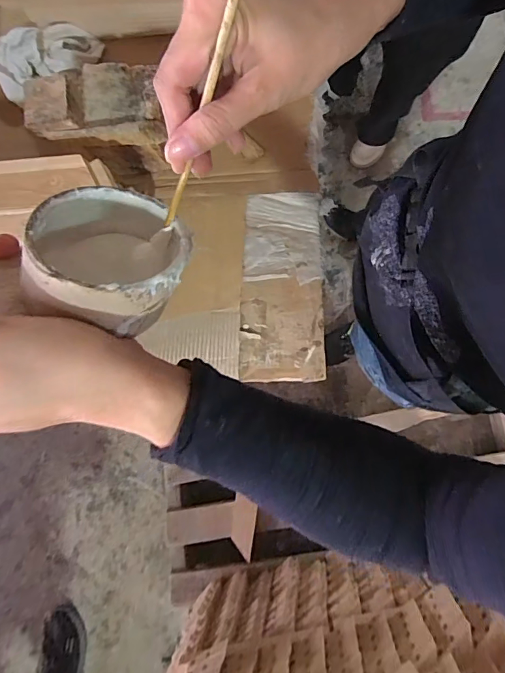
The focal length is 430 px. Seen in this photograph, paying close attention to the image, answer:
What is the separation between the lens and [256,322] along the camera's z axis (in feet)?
2.22

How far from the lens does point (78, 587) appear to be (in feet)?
4.48

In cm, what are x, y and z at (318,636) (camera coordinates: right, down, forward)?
(12.6, 48.4, 91.5)

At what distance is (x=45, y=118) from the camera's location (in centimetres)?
52.0

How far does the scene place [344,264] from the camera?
4.352ft

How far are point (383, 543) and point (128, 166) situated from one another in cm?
61.6

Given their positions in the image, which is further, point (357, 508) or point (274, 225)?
point (274, 225)

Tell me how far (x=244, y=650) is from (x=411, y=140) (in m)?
1.33

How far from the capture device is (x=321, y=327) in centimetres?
66.3

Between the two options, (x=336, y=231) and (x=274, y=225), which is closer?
(x=274, y=225)

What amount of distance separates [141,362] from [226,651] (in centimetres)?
85.5

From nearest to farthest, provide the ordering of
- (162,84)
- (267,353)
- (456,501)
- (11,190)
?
(162,84) → (456,501) → (11,190) → (267,353)

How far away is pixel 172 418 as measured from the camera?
0.24 metres

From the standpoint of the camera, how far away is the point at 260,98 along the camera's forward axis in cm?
19.8

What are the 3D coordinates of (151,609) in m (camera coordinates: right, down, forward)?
(-0.232, 0.622, 1.339)

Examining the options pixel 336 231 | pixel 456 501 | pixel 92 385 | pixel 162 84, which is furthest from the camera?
pixel 336 231

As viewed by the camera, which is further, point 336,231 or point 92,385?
point 336,231

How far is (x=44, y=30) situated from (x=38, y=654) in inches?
55.11

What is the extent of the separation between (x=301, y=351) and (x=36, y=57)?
0.62m

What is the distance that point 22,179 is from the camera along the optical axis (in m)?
0.51

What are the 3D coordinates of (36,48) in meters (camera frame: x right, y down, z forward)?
(-0.343, -0.459, 0.627)

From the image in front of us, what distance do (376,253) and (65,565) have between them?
1266 millimetres

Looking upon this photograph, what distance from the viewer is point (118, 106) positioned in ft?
1.82
